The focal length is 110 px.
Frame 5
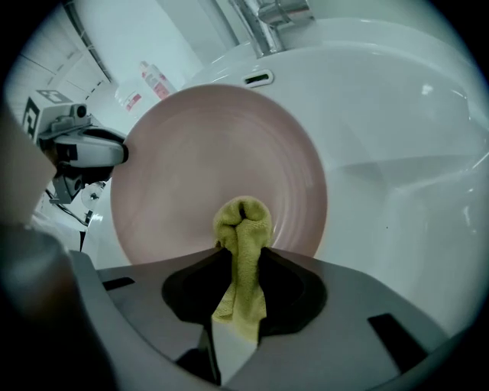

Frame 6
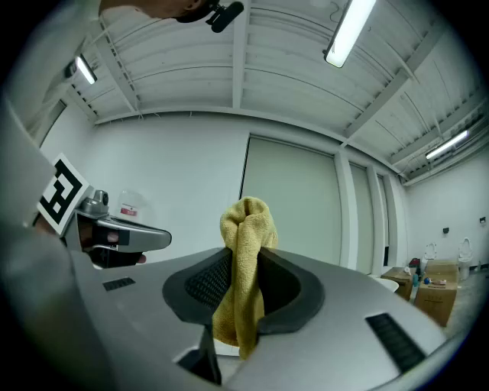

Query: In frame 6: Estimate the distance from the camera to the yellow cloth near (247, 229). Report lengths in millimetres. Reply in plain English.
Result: The depth is 100 mm.
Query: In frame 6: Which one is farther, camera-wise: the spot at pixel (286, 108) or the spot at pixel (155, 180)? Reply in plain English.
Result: The more distant is the spot at pixel (286, 108).
